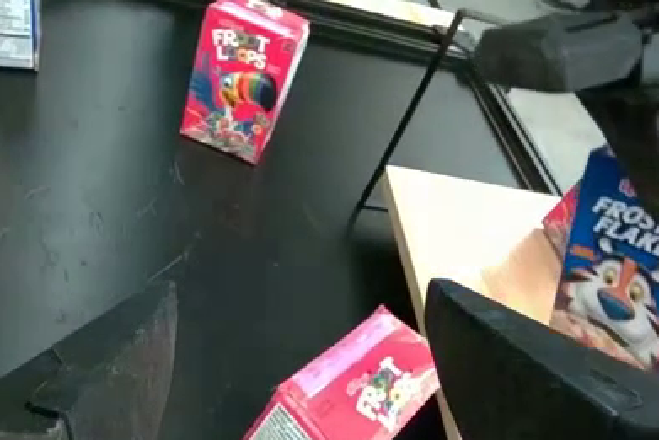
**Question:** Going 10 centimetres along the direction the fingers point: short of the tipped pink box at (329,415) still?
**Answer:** No.

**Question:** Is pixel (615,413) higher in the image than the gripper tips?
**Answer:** No.

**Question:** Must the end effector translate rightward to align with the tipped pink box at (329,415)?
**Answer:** Yes.

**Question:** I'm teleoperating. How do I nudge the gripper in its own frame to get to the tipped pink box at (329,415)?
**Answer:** Right: 1.3 centimetres, down: 8.3 centimetres, forward: 6.7 centimetres.

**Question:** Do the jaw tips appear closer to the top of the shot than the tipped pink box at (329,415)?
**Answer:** Yes.

